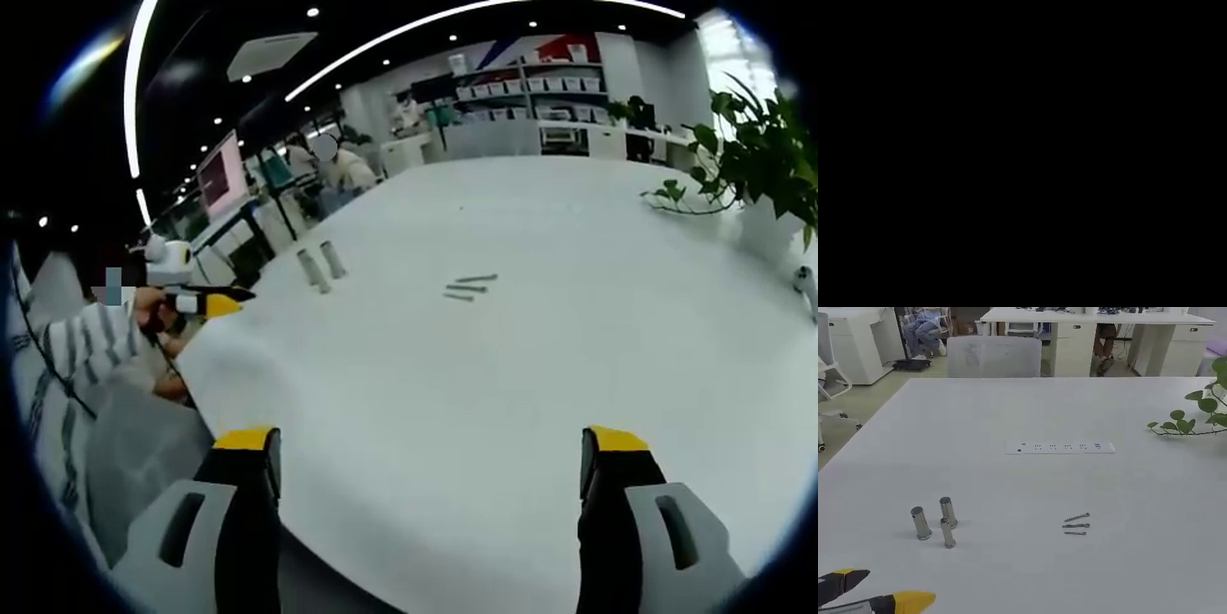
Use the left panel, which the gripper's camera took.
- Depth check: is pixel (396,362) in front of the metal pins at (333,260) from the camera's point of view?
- Yep.
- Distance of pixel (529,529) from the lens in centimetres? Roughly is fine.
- About 12 cm.
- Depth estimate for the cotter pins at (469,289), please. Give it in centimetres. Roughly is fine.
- About 33 cm.
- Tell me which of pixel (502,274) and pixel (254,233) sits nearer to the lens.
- Pixel (502,274).
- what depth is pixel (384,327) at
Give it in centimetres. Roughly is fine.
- About 32 cm.
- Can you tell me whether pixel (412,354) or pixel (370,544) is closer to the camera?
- Pixel (370,544).
